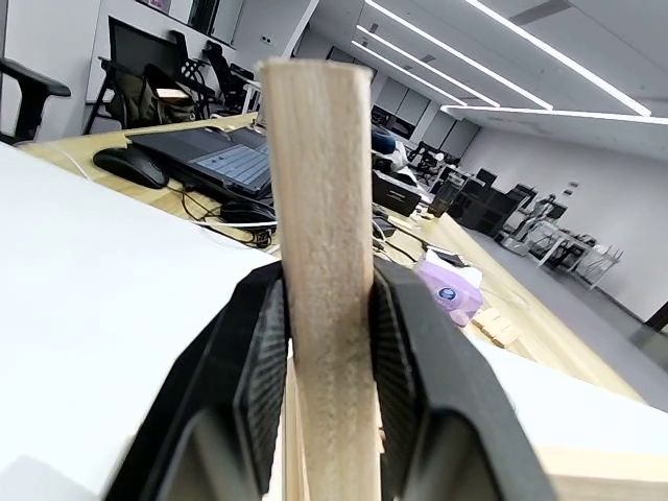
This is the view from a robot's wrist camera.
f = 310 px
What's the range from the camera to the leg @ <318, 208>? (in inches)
That's 2.9 in.

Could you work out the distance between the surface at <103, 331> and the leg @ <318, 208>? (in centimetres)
Around 27.9 cm, point to point.

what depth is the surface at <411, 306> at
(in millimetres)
Estimated at 69 mm.

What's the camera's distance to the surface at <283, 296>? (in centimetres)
Depth: 8.1 cm.

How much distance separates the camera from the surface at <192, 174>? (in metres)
The surface at <192, 174> sits about 0.564 m away.

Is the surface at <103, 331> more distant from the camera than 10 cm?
yes

